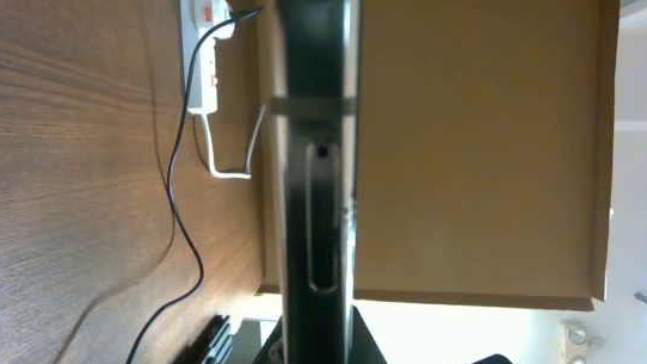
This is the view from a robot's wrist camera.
Q: Tell me how far into the scene the surface at (461, 140) sits, measured from the camera. Use a full sentence.
A: The camera sees the surface at (461, 140) at a depth of 35.1 inches.
Q: Could you work out the distance between the surface at (13, 170) and the surface at (628, 49)? Use a full sentence.
A: The straight-line distance between the surface at (13, 170) and the surface at (628, 49) is 117.9 inches.
Q: which is nearer, the surface at (310, 352) or the surface at (540, 38)
Use a full sentence.
A: Depth-wise, of the surface at (310, 352) and the surface at (540, 38), the nearer is the surface at (310, 352).
Q: Estimate how far from the lens the surface at (628, 49) is. Use a full sentence.
A: From the viewpoint of this photo, the surface at (628, 49) is 90.4 inches away.
Q: Tell me how far into the scene the surface at (580, 353) sits, measured from the camera. Use a full sentence.
A: The distance from the camera to the surface at (580, 353) is 100.3 inches.
Q: ok so the surface at (633, 327) and the surface at (13, 170), which one is further away from the camera in this shot
Use a full sentence.
A: As for the surface at (633, 327) and the surface at (13, 170), the farther away is the surface at (633, 327).
